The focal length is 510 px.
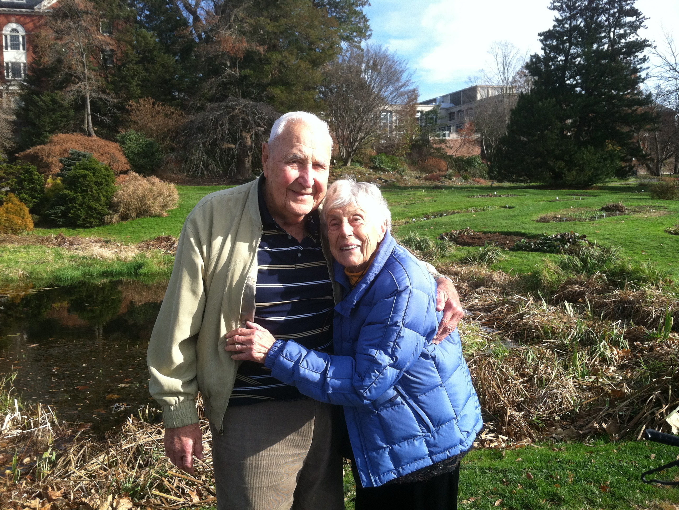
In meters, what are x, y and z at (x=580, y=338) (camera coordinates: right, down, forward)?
(2.54, 0.87, 5.41)

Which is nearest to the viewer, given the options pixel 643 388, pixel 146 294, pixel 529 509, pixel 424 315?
pixel 424 315

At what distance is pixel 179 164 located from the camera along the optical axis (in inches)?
953

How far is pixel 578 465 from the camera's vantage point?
335cm

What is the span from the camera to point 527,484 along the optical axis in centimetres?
321

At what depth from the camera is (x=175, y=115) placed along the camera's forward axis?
25275 millimetres

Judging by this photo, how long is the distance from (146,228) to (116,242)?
151 cm

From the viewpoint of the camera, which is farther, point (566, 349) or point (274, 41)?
point (274, 41)

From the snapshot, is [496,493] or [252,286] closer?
[252,286]

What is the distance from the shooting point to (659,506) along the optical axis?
280 cm

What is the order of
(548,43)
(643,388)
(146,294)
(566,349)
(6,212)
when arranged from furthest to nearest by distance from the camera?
(548,43)
(6,212)
(146,294)
(566,349)
(643,388)

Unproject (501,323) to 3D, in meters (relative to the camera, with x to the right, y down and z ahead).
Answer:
(2.02, 0.85, 6.42)

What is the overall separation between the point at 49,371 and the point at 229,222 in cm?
528

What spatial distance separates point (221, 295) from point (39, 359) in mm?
5804

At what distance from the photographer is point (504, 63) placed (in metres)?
41.9

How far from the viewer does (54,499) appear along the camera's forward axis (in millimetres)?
3362

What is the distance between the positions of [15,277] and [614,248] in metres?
11.7

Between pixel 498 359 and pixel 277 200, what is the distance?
3612mm

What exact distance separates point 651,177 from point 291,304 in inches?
1403

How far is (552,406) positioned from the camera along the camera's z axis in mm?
4267

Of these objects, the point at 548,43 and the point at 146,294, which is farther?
the point at 548,43

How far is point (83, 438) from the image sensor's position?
4.43 metres

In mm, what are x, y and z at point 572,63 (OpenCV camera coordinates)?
(10957, -9007, 24149)
